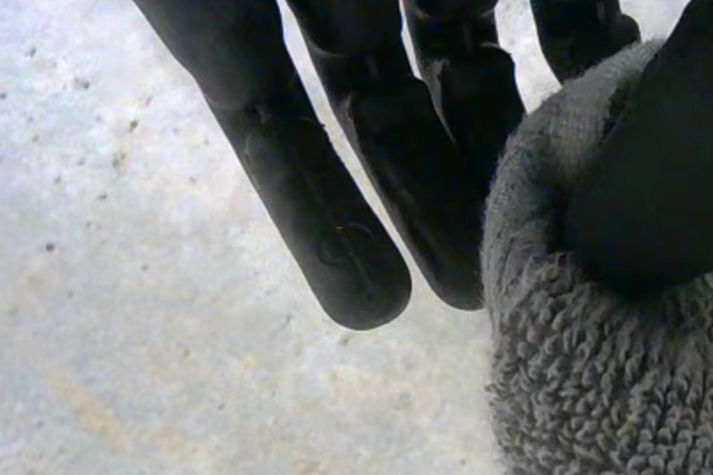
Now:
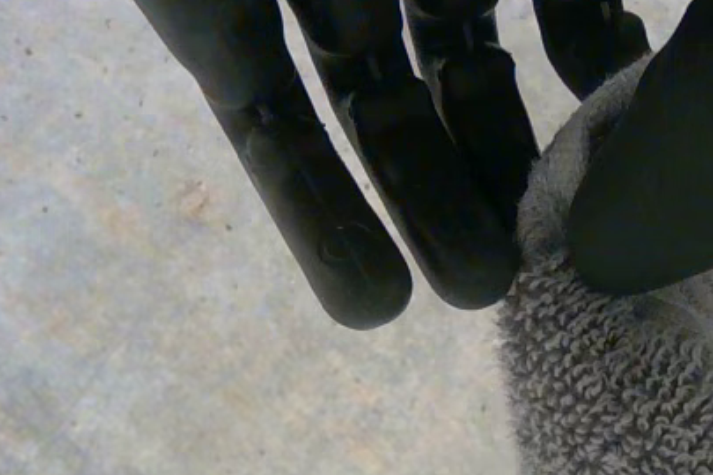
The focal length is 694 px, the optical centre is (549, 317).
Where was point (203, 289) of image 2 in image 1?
out of view
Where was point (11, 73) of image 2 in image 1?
[171, 373]
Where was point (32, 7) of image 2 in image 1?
[193, 317]
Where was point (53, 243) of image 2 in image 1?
out of view
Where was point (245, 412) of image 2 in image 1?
out of view
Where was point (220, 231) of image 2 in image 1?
out of view
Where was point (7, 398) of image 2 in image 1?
out of view
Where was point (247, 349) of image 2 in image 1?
out of view
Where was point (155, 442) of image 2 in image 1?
out of view
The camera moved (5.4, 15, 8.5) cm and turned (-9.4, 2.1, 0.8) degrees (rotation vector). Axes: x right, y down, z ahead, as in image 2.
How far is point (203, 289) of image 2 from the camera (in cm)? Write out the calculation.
Same point in image 1: out of view, so can't triangulate
Estimated depth ~ 59.2 cm
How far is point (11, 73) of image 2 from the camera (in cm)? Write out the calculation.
Same point in image 1: (171, 373)
Lens distortion: small
Corrected for the turn = (171, 373) rotated by (9.4, -2.1, -0.8) degrees = (138, 264)
Disparity in y = 264 - 73 = 191 px
Pixels from centre = 264 - 317 = -53 px
Depth = (focal length * move down - pixels from centre * move ahead) / disparity = (694 * 15 - (-53) * 8.5) / 191 = (10410 - (-450.5)) / 191 = 10860.5 / 191 = 56.9 cm
